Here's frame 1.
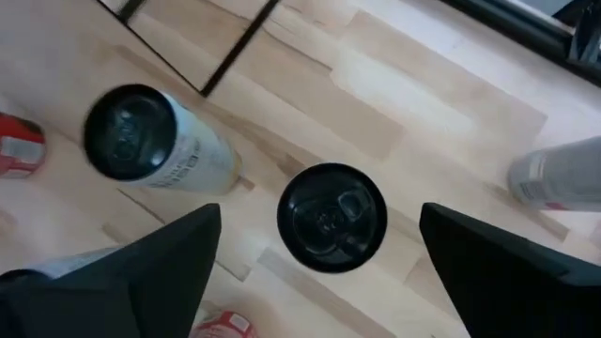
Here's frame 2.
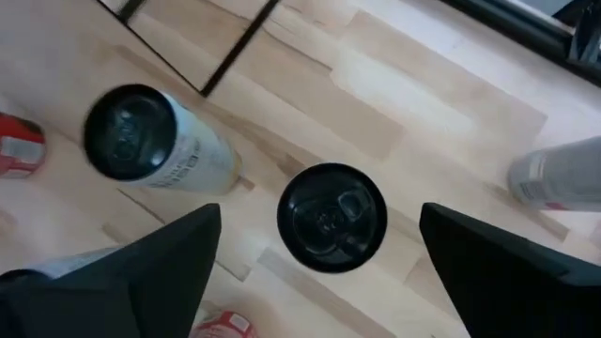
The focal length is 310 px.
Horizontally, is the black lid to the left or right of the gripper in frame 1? left
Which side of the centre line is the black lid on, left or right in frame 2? left
